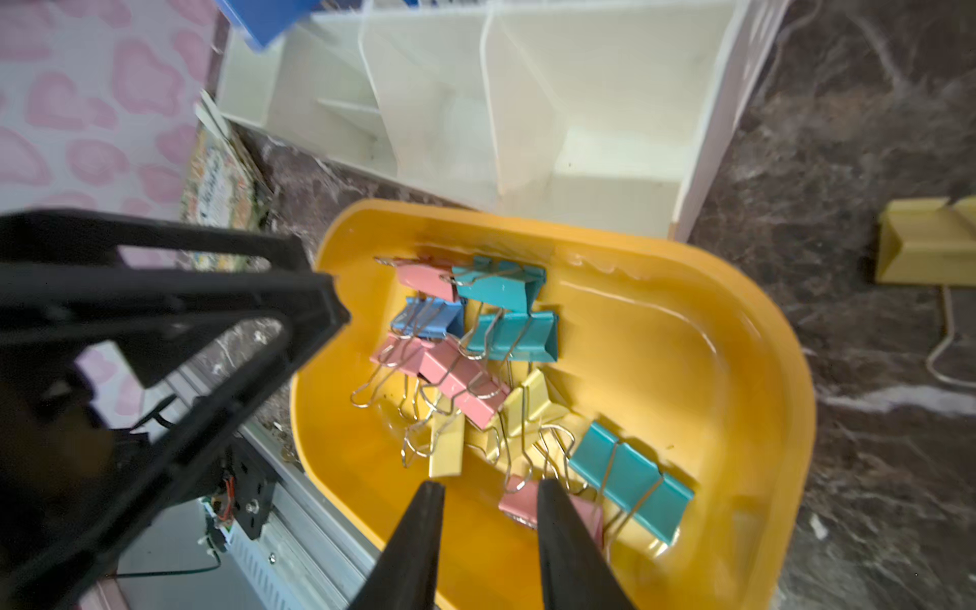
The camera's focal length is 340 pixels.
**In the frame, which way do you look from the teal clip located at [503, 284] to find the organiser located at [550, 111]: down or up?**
up

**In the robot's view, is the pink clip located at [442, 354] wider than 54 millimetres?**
no

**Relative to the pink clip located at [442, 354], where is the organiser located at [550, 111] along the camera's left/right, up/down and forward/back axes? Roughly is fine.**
right: 59 millimetres / up: 121 millimetres / back: 24 millimetres

